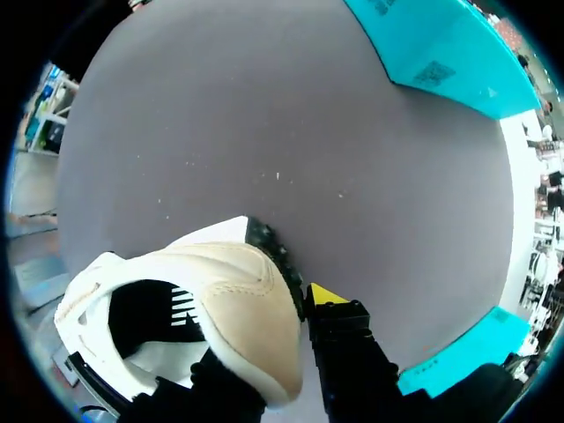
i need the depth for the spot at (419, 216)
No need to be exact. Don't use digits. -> one hundred fifty-eight millimetres
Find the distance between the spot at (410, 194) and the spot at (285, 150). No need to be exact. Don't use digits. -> one hundred twenty-five millimetres
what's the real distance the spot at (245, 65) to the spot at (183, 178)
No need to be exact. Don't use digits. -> one hundred thirty millimetres
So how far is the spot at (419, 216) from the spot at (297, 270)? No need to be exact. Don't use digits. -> one hundred thirty-three millimetres
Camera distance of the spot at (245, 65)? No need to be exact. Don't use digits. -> one hundred thirty-eight millimetres
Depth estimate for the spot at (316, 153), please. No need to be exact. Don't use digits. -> one hundred forty-nine millimetres
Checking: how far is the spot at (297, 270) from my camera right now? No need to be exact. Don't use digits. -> one hundred fifty-six millimetres
